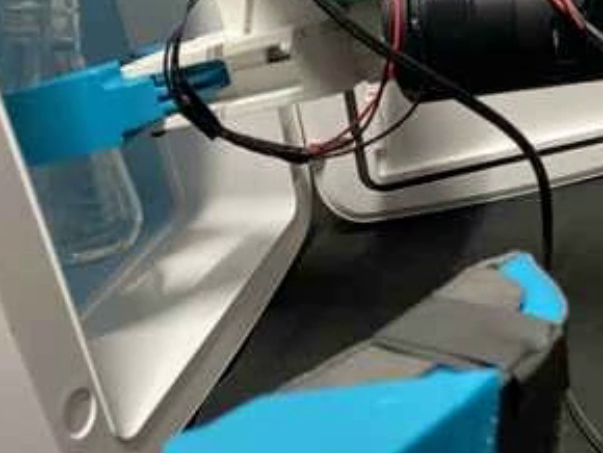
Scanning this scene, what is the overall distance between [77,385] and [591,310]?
0.24m

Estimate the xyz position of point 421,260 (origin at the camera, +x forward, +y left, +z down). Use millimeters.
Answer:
(529, -69, 20)

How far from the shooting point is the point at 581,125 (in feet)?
1.86

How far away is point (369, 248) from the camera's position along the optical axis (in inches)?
21.97

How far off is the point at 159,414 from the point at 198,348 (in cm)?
4.3

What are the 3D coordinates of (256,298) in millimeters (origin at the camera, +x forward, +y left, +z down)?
(506, 24, 39)

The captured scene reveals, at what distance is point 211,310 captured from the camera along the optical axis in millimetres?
473

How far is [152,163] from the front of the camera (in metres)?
0.57

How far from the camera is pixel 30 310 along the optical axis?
1.107 ft

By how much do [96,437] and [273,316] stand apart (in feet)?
0.51

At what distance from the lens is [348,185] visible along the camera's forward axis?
568 mm

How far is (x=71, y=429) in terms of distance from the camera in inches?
14.00

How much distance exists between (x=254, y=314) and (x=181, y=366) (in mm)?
80

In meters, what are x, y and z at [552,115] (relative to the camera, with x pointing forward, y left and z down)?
(0.564, -0.156, -0.069)

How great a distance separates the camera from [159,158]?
1.887ft

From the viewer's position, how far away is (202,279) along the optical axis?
1.658ft
